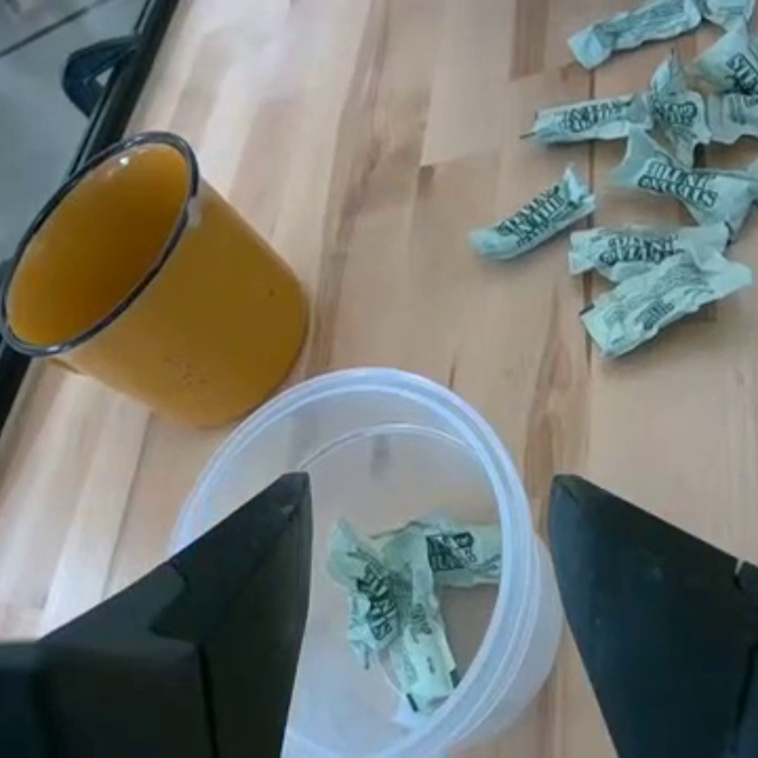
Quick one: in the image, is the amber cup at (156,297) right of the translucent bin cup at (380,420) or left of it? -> left
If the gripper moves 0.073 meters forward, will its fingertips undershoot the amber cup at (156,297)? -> yes
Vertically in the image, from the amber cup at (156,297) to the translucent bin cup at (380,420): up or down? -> down
